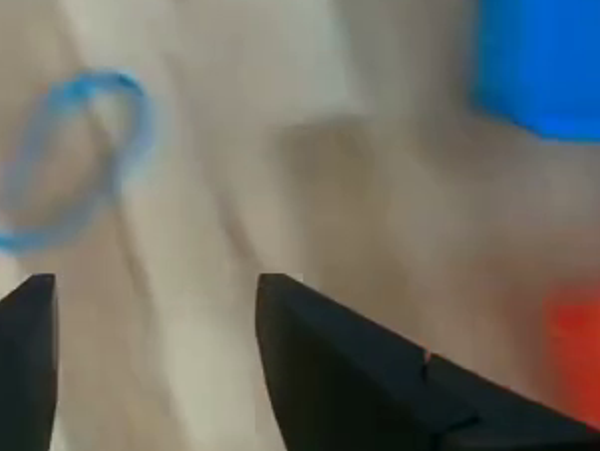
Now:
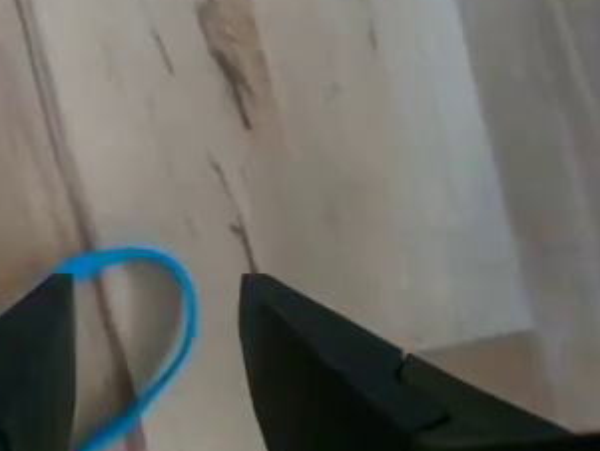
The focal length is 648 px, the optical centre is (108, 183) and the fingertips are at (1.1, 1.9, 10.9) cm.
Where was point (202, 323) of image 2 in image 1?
[157, 120]
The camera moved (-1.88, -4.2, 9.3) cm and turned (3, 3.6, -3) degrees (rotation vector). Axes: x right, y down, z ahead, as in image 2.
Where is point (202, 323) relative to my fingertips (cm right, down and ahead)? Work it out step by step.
In image 1: (157, 120)
Lens distortion: small
With the camera's turn undone = (157, 120) rotated by (-3, -3.6, 3) degrees = (118, 156)
Shift in y = 156 − 323 = -167 px
Pixels from centre = 156 − 183 = -27 px
Depth = (focal length × move down − pixels from centre × move ahead) / shift = (648 × (-4.2) − (-27) × 9.3) / (-167) = (-2721.6 − (-251.1)) / (-167) = -2470.5 / (-167) = 14.8 cm
Right of the camera = (x − centre x) × depth / focal length = (202 − 108) × 14.8 / 648 = 2.1 cm
Down from the camera = (y − centre y) × depth / focal length = (323 − 183) × 14.8 / 648 = 3.2 cm
Offset = (right, down, depth) − fingertips = (2.1, 3.2, 14.8) − (1.1, 1.9, 10.9) = (1.0, 1.3, 3.9) cm
Would the fingertips close on that exact spot? no
